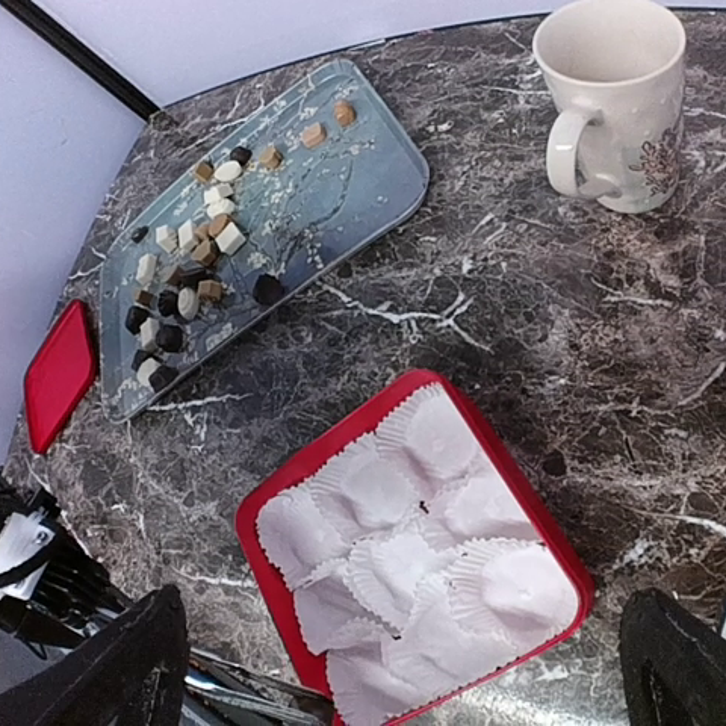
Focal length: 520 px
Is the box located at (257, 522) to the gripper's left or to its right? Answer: left
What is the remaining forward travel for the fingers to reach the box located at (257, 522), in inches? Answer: 8.4 inches
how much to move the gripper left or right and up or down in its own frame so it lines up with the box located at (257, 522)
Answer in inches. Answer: left by 4.2 inches; down by 6.9 inches
